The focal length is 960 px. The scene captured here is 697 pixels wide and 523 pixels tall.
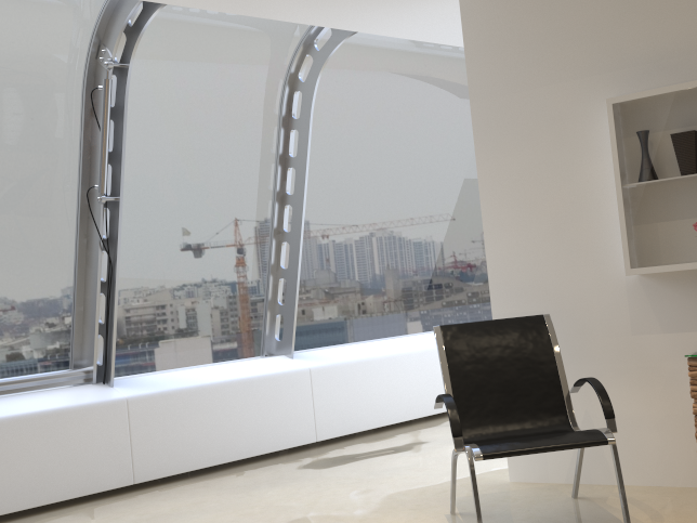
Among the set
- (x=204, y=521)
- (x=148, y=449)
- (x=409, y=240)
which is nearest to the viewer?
(x=204, y=521)

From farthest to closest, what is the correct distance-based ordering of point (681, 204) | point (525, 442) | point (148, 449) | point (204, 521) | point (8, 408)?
point (148, 449)
point (8, 408)
point (204, 521)
point (681, 204)
point (525, 442)

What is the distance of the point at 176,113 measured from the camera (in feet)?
22.7

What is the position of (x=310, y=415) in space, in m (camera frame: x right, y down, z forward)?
(-0.29, 1.19, 7.47)

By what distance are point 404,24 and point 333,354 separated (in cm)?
285

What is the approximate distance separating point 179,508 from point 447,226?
162 inches

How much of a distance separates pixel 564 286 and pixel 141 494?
3.12 m

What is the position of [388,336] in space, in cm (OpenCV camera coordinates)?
(36, 68, 876)

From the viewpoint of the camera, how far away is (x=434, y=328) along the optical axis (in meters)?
4.99

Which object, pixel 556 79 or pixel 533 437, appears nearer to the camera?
pixel 533 437

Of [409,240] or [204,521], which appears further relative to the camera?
[409,240]

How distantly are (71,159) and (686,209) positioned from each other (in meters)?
3.99

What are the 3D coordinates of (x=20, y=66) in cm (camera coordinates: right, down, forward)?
(-206, -123, 614)

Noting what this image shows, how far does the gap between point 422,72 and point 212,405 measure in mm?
3366

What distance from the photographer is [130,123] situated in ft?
22.0

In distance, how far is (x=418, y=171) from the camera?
859 centimetres

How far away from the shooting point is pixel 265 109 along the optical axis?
7.41 metres

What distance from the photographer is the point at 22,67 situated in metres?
6.16

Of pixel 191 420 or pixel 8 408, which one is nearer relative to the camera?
pixel 8 408

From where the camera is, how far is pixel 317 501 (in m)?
5.55

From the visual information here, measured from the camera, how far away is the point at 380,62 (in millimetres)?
7874

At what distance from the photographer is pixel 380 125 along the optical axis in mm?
8194

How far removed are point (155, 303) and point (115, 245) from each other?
29.9 inches
